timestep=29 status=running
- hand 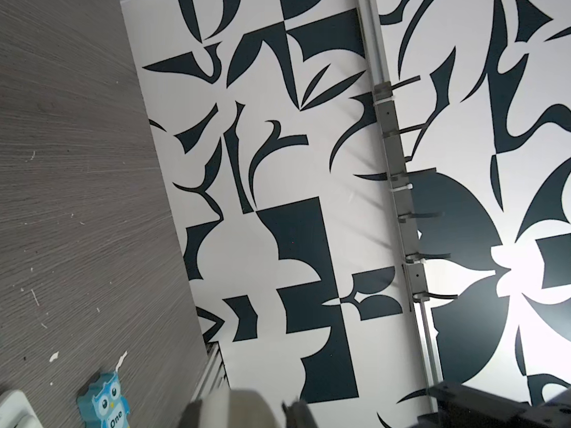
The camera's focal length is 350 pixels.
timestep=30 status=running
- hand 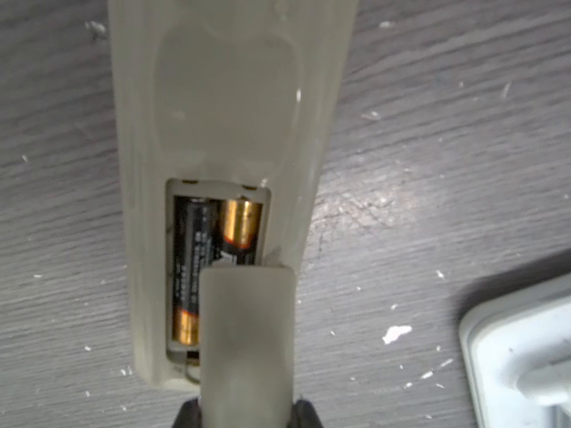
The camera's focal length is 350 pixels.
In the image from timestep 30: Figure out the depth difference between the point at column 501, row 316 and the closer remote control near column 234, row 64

53 mm

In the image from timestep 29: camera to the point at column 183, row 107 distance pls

710 mm

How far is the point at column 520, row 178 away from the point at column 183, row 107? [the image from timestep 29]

662 mm

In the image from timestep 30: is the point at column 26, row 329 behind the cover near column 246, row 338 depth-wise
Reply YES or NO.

YES

